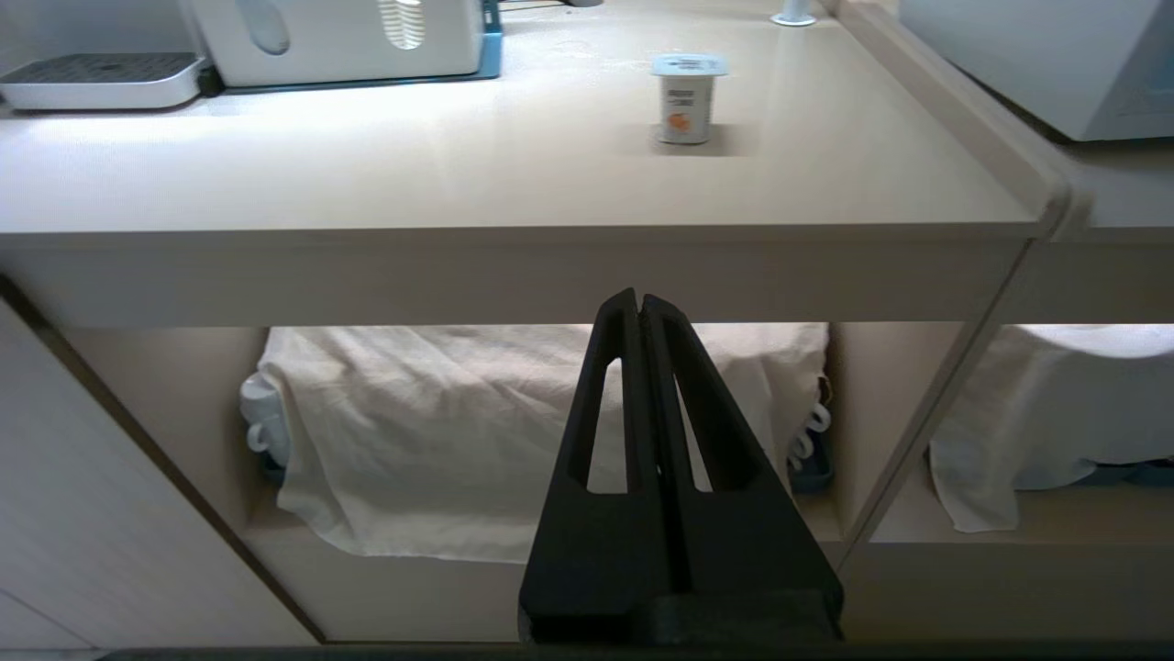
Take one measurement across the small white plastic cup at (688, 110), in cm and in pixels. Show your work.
Real size ≈ 7.3 cm
Endpoints: (688, 144), (690, 55)
Size in the image = √((690 - 688)² + (144 - 55)²) = 89 px
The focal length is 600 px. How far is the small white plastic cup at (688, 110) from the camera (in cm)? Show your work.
Depth = focal length × real size / size in the image = 600 × 7.3 / 89 = 49.2 cm
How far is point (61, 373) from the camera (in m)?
0.542
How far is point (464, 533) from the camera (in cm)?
79.6
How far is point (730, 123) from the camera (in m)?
0.557
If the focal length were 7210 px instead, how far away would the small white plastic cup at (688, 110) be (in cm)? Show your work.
Depth = focal length × real size / size in the image = 7210 × 7.3 / 89 = 591.4 cm
